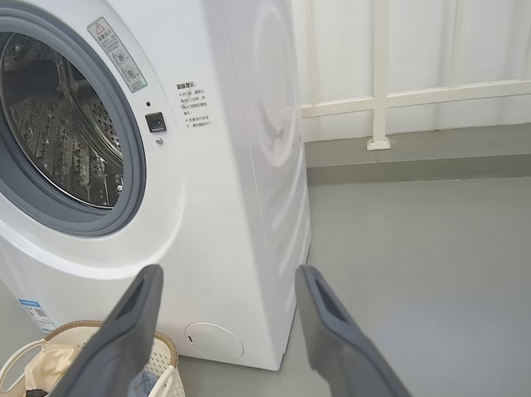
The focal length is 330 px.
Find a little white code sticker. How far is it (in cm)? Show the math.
Position in the image: (101, 32)
Edge pixels: (95, 22), (141, 88)
Size in the image = √((141 - 95)² + (88 - 22)²) = 80 px
Real size ≈ 7.9 cm
Depth = focal length · real size / size in the image = 330 · 7.9 / 80 = 32.6 cm
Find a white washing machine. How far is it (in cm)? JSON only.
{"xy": [101, 86], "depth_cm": 37.3}
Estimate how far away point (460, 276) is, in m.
0.64
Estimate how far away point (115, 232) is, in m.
0.52
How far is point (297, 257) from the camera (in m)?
0.65
